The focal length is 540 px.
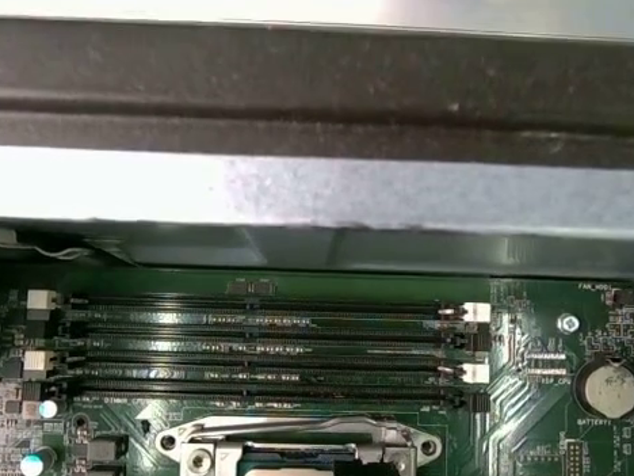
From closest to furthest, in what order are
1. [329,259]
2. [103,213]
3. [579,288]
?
[103,213]
[329,259]
[579,288]

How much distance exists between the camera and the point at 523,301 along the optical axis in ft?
0.647

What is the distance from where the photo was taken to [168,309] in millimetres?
194

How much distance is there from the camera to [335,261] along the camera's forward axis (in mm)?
179

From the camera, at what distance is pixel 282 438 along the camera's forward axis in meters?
0.186

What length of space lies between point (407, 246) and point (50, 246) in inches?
4.45

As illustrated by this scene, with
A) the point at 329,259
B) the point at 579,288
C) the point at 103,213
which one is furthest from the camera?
the point at 579,288

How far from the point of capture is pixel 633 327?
196 millimetres

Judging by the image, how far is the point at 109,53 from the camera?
50 mm

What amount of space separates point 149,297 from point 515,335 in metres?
0.136

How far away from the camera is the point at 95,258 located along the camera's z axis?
7.67 inches

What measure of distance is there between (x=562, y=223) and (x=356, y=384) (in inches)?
5.94

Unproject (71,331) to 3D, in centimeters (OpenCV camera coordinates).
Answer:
(-8.5, 3.2, 18.5)

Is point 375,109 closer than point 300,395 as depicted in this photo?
Yes

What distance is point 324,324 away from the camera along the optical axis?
0.635ft

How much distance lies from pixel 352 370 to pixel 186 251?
0.073 meters

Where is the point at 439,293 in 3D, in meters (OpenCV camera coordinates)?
(0.045, 0.021, 0.196)

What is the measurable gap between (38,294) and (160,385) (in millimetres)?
51

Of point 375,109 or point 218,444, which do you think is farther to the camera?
point 218,444

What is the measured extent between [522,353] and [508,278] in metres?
0.028

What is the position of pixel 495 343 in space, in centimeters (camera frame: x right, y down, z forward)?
(6.6, 3.9, 19.5)

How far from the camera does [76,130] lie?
0.051 meters

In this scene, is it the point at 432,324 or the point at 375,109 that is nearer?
the point at 375,109
